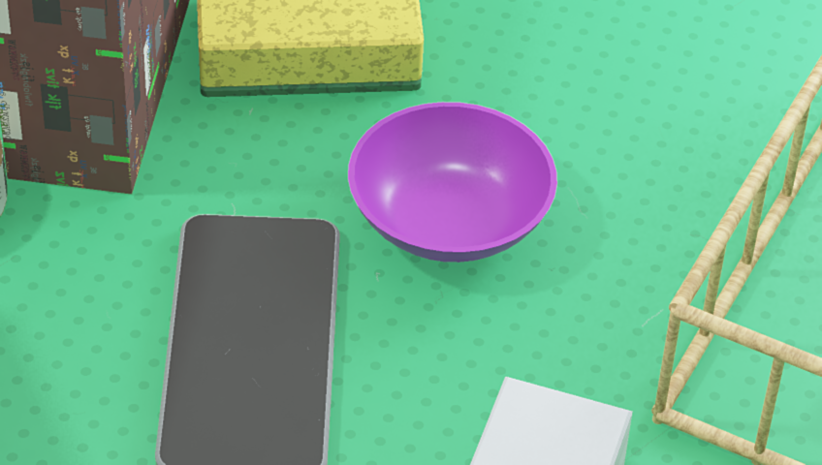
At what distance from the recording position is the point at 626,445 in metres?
1.079

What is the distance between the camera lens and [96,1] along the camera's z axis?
1.114 metres

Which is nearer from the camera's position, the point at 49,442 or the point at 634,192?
the point at 49,442

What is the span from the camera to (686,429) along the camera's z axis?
1.109 meters

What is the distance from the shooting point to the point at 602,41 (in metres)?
1.288

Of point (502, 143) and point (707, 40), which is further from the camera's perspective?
point (707, 40)

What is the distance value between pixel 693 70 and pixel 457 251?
0.200 metres

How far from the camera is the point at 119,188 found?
120.0cm

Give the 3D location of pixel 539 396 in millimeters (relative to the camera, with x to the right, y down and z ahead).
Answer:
(54, 69, 1067)

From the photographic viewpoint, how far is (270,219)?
118.4cm

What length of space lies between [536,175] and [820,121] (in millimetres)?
158

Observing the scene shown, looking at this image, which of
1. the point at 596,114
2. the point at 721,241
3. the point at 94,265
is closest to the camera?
the point at 721,241

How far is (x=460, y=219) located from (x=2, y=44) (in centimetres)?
22.9

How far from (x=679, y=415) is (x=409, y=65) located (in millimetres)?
241

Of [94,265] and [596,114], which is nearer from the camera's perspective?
[94,265]

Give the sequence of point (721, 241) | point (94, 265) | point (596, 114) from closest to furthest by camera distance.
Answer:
point (721, 241), point (94, 265), point (596, 114)

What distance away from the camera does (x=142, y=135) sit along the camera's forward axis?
1209mm

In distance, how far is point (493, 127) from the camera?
3.969 feet

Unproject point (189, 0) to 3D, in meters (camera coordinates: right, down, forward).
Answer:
(-0.114, -0.119, 1.296)

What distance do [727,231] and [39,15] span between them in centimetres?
31.9

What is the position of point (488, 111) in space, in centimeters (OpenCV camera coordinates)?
(3.7, -5.8, 120.8)

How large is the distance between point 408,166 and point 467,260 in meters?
0.075

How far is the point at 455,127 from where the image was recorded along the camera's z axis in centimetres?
121.4
